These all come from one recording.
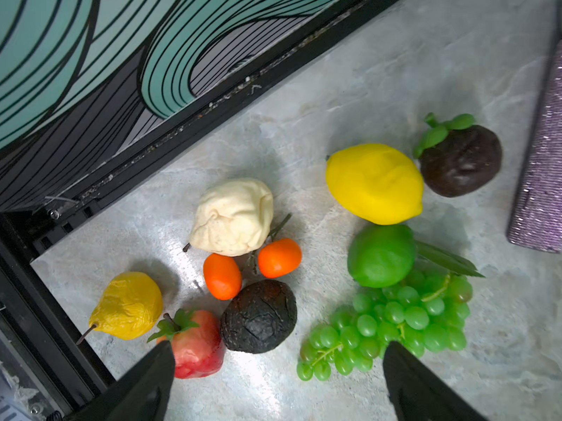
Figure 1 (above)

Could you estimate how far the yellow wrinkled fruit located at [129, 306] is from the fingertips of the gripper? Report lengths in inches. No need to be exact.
7 inches
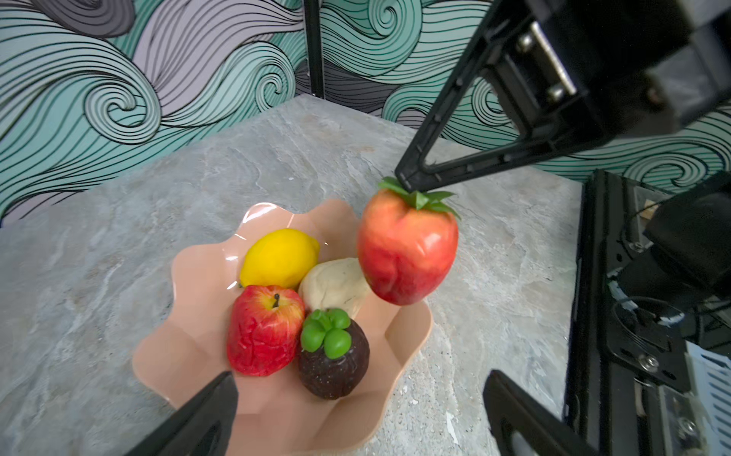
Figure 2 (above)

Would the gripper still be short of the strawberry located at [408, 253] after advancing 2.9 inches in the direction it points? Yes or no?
no
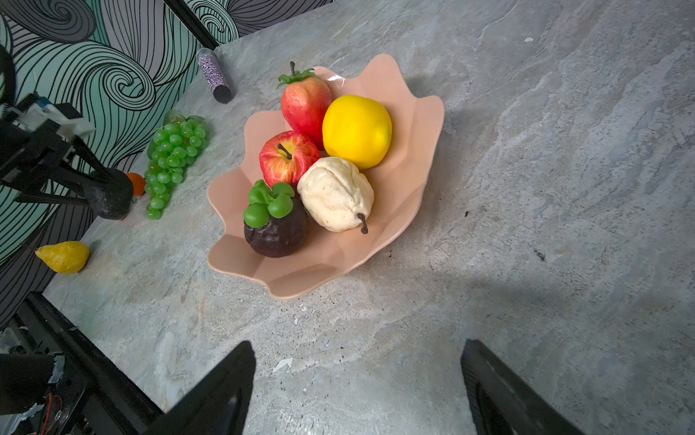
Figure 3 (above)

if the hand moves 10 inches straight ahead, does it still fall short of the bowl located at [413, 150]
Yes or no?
no
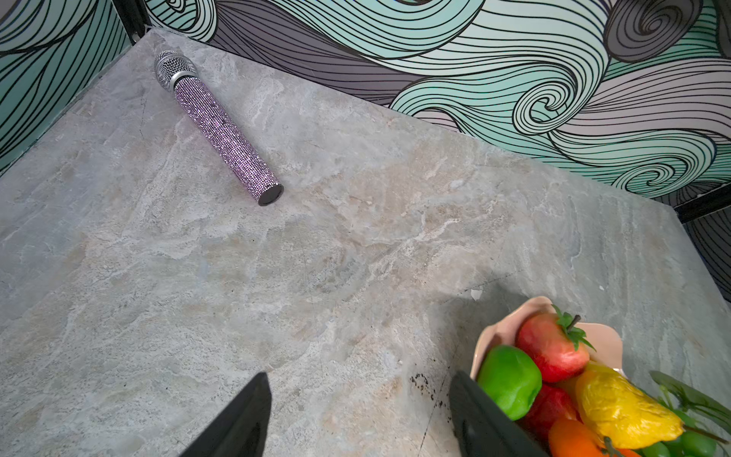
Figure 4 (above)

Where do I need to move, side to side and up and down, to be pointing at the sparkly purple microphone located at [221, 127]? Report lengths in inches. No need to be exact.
7 inches to the left, then 2 inches up
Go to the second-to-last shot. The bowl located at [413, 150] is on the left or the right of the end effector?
right
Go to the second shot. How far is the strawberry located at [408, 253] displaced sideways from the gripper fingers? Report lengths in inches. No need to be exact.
1 inch to the right
